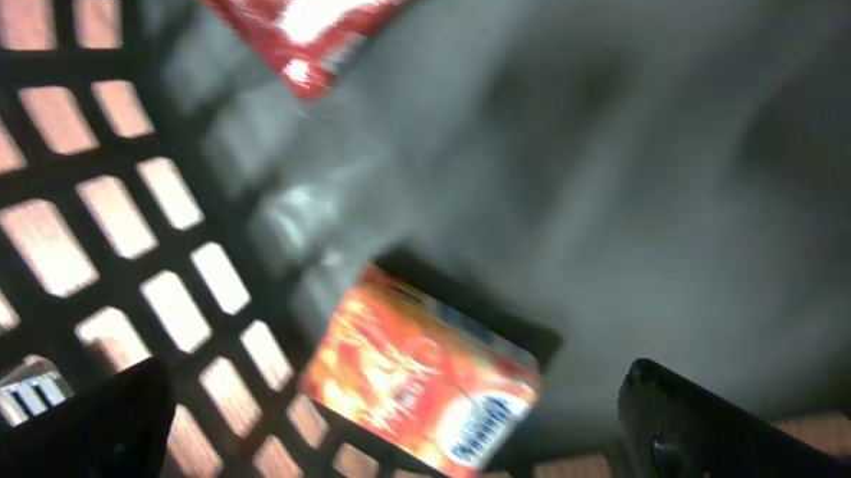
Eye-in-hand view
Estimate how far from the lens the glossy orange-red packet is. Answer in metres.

About 0.159 metres

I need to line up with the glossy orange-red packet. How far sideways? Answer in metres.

0.010 metres right

